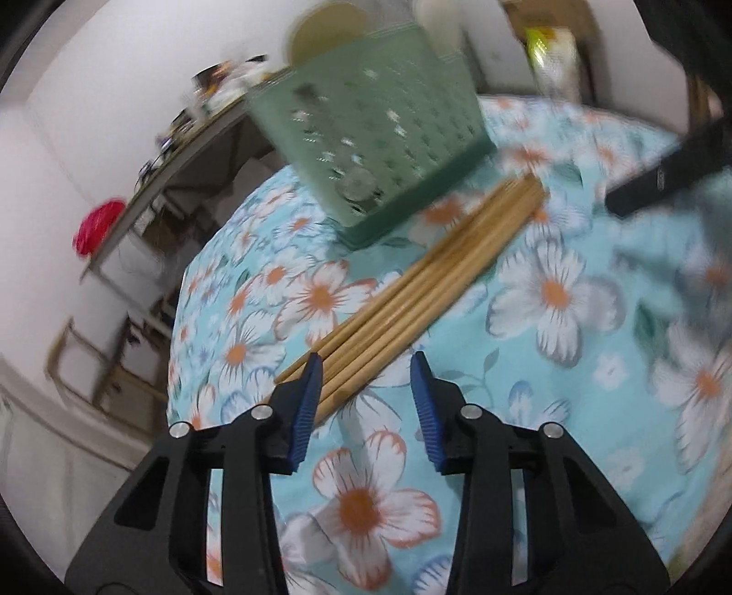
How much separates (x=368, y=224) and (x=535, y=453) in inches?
7.21

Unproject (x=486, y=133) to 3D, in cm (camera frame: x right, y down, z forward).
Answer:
(11.4, -15.2, 22.2)

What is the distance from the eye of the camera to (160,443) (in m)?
0.06

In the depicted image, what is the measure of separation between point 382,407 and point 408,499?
46 millimetres

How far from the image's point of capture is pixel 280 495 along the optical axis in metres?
0.11

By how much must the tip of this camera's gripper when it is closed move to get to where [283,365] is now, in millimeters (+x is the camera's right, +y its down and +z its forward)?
(-54, 13, 42)

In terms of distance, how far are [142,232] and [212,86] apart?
992 millimetres

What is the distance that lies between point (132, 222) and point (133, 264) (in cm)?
90.4

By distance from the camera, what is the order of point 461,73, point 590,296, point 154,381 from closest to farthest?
point 590,296 → point 461,73 → point 154,381

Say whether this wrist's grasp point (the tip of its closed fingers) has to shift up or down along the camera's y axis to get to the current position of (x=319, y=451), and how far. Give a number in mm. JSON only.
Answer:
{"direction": "down", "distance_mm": 46}

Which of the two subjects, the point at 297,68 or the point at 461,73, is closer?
the point at 297,68

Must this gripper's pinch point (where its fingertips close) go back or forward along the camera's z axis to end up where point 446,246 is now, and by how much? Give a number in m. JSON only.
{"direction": "forward", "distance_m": 0.033}

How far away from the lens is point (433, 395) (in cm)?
8.8

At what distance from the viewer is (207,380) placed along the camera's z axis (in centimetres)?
18.0

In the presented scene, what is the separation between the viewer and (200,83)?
1145mm

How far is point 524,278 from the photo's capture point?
0.431ft

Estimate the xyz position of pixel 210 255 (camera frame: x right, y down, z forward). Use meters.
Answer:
(-0.244, -0.056, 0.388)

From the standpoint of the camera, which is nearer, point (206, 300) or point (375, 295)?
point (375, 295)

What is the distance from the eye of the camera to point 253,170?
133.0 cm

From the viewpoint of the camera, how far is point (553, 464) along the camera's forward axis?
0.166 feet

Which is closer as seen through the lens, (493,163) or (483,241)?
(483,241)

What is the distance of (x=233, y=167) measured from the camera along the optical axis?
63.52 inches

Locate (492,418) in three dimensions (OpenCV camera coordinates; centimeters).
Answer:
(3.7, 3.8, 7.3)

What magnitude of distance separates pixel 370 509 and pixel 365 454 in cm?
2.7

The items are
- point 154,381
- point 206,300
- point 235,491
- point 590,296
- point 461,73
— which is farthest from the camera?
point 154,381

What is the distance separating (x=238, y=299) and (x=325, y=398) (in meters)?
0.16

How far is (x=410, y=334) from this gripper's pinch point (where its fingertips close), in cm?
2.7
